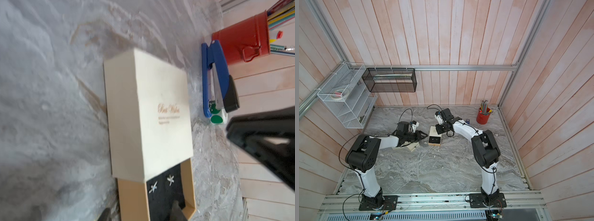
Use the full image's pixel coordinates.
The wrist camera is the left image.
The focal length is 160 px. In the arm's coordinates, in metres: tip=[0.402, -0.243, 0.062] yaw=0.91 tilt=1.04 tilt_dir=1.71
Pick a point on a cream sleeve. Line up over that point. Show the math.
Cream sleeve: pixel (149, 114)
Where the gripper would land: (97, 199)
Offset right in the picture ~ 0.018 m
Offset up in the picture ~ 0.061 m
Picture right, in the arm's axes = (cos(yaw), sin(yaw)) = (cos(0.91), sin(0.91)) = (0.614, 0.790)
Picture up, in the arm's axes = (-sin(yaw), cos(yaw)) = (-0.790, 0.614)
Move = offset right * picture right + offset up * picture up = 0.018 * (0.614, 0.790) + 0.061 * (-0.790, 0.614) = (-0.037, 0.052) m
New position = tip + move = (0.402, -0.243) + (-0.037, 0.052) = (0.365, -0.191) m
Length of the move = sqrt((-0.037)**2 + 0.052**2) = 0.064 m
Lined up before moving (within 0.02 m)? 0.064 >= 0.02, so no
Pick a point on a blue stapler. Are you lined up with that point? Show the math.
Blue stapler: pixel (214, 79)
Where the gripper would land: (97, 199)
Offset right in the picture ~ 0.256 m
Offset up in the picture ~ 0.175 m
Picture right, in the arm's axes = (cos(yaw), sin(yaw)) = (cos(0.91), sin(0.91)) = (0.614, 0.790)
Picture up, in the arm's axes = (-sin(yaw), cos(yaw)) = (-0.790, 0.614)
Move = offset right * picture right + offset up * picture up = 0.256 * (0.614, 0.790) + 0.175 * (-0.790, 0.614) = (0.019, 0.310) m
New position = tip + move = (0.402, -0.243) + (0.019, 0.310) = (0.421, 0.067) m
Length of the move = sqrt(0.019**2 + 0.310**2) = 0.311 m
Lined up (within 0.02 m)? 0.311 >= 0.02, so no
